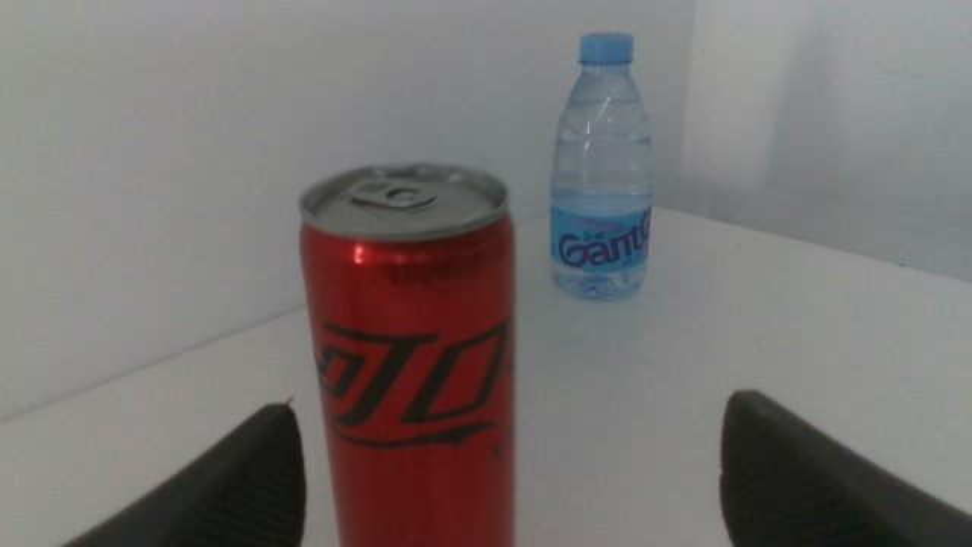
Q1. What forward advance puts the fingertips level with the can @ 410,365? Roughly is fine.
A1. about 0.06 meters

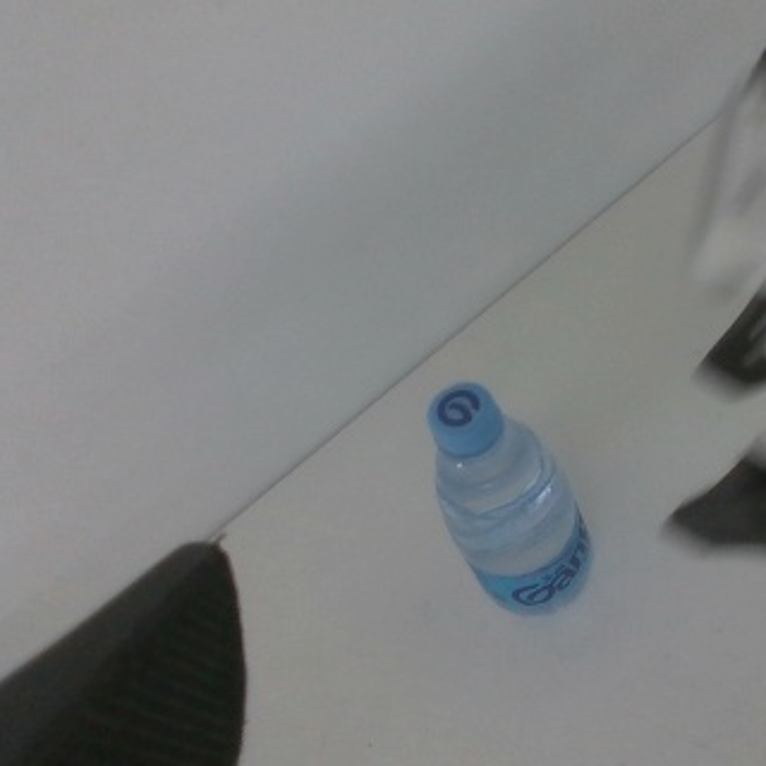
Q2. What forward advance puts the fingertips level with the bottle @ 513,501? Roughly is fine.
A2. about 0.35 meters

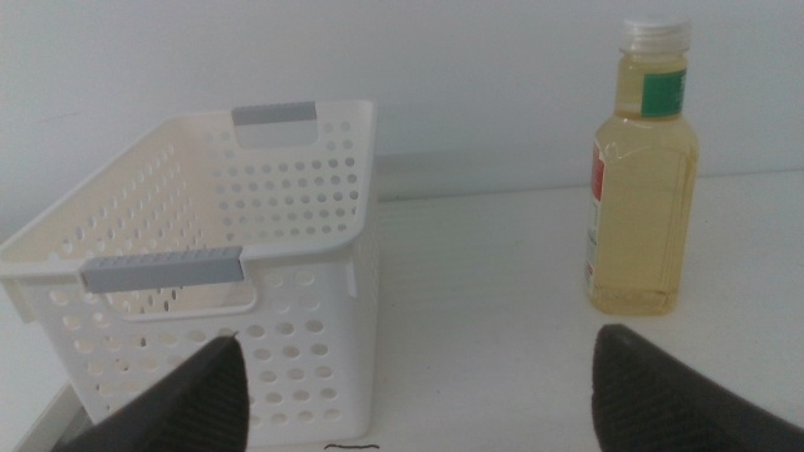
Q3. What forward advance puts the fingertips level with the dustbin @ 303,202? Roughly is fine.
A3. about 0.39 meters

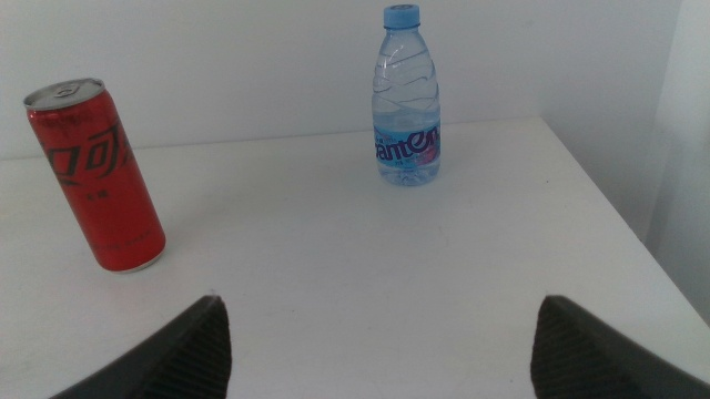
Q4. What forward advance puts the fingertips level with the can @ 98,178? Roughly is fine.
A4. about 0.25 meters

